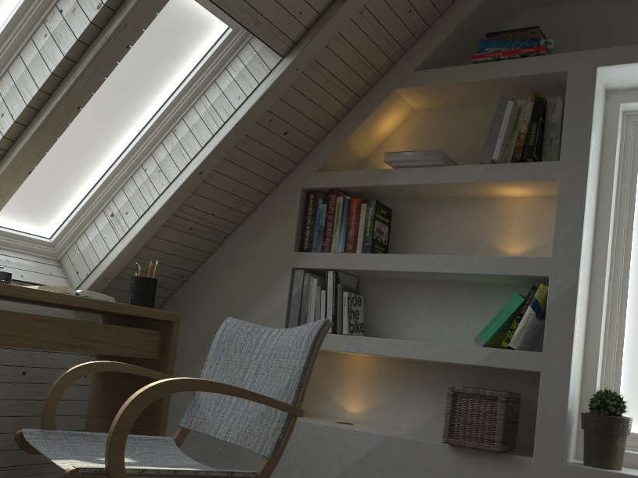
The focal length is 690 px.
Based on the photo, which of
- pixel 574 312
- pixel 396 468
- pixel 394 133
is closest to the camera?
pixel 574 312

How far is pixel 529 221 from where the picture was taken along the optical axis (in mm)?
2562

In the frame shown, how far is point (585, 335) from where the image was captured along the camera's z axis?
2365 mm

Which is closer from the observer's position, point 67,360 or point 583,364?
point 583,364

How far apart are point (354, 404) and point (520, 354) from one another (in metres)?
0.79

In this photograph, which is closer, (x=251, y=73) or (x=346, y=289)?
(x=251, y=73)

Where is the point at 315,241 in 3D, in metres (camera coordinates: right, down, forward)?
(-0.01, 0.01, 2.82)

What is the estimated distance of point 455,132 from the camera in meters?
2.80

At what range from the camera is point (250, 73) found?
2486 millimetres

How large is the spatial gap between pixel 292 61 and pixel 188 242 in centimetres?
91

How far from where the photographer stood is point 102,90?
2461 millimetres

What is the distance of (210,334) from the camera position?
297cm

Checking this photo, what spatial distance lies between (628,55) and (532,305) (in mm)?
878

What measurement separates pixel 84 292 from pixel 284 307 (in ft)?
2.68

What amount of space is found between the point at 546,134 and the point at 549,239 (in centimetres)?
38

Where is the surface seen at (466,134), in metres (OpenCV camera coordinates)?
(0.58, -0.41, 2.77)

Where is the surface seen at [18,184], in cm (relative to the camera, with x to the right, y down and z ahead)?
(-92, -16, 217)

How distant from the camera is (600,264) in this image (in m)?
2.40

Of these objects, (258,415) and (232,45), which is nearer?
(258,415)

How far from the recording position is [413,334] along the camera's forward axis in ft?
8.86

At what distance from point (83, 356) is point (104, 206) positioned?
0.61m

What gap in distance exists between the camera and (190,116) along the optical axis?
260 cm

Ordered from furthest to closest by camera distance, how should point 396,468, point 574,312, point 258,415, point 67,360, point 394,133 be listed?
point 394,133 > point 67,360 > point 396,468 > point 574,312 > point 258,415
